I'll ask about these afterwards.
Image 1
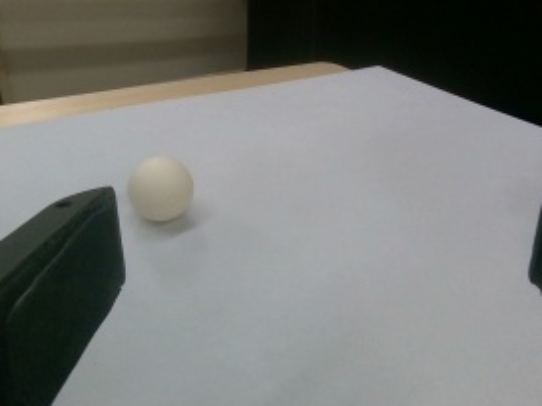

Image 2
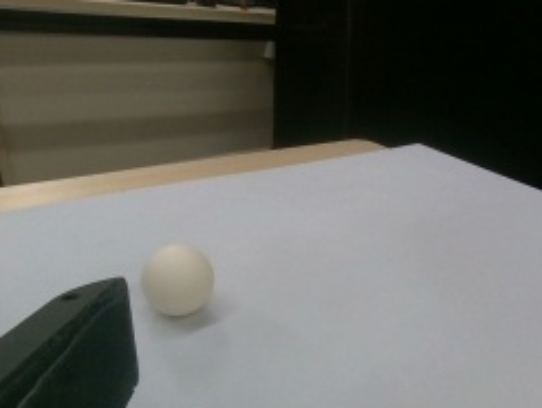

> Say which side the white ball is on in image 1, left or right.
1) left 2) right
1
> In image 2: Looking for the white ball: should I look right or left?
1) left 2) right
1
